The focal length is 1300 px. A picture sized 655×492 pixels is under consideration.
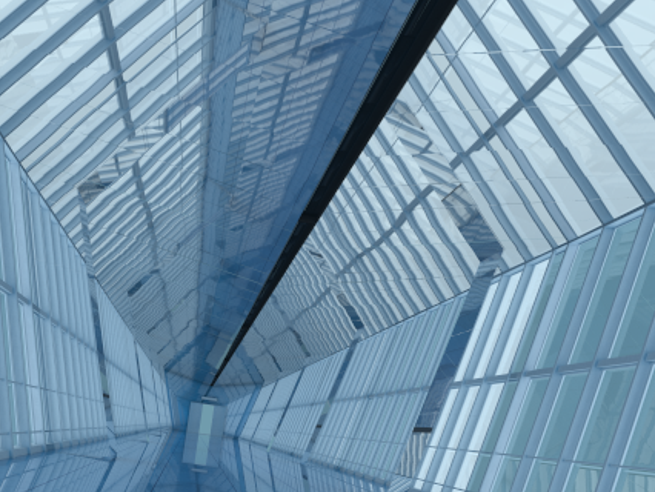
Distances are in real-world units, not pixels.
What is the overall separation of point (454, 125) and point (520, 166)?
109 inches

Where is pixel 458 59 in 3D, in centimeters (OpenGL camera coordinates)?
(101, 143, -997)

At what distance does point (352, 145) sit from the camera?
1382cm

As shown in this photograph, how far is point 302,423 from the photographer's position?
60.5m

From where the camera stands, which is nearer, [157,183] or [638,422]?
[157,183]

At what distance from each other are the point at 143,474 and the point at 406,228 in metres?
5.05

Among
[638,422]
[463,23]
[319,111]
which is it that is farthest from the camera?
[638,422]

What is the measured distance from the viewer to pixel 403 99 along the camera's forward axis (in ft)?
36.7

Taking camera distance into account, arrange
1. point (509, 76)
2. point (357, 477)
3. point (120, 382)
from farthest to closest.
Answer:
point (120, 382), point (357, 477), point (509, 76)

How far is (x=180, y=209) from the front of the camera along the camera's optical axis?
2111cm

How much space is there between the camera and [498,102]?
11574 mm

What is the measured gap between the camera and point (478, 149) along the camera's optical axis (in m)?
13.8

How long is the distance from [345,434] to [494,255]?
18688 millimetres

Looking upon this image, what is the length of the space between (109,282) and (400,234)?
21.4m

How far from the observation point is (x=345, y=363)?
141 feet

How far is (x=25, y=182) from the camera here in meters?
23.8

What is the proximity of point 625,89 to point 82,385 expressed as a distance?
13.1m

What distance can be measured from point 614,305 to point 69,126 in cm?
780

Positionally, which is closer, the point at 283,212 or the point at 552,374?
the point at 283,212

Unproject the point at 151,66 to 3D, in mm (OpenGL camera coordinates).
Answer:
(-1721, 1738, -12609)

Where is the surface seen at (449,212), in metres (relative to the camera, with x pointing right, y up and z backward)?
(1.67, 0.50, -18.34)

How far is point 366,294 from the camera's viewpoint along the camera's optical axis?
3061 centimetres
